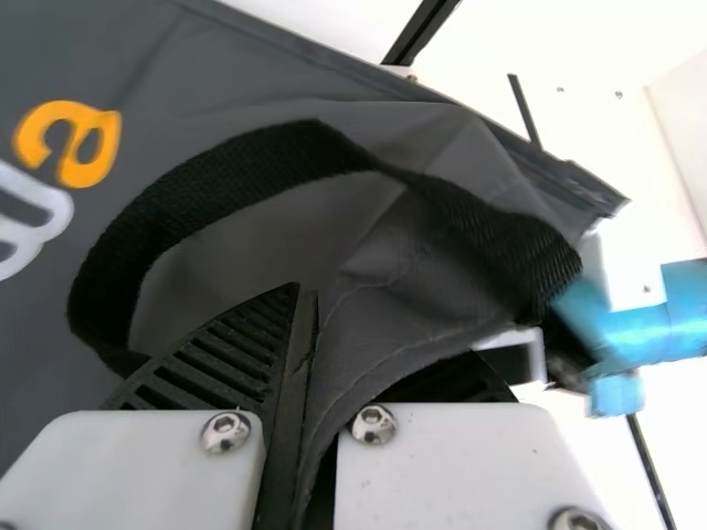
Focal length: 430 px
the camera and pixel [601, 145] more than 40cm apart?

Yes

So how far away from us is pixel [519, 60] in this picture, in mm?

Around 548mm

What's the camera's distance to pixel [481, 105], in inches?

Around 20.9in

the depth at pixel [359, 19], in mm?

Around 407mm

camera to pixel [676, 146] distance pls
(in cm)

Around 68.2cm

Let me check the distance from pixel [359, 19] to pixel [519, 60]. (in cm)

Around 25.2cm

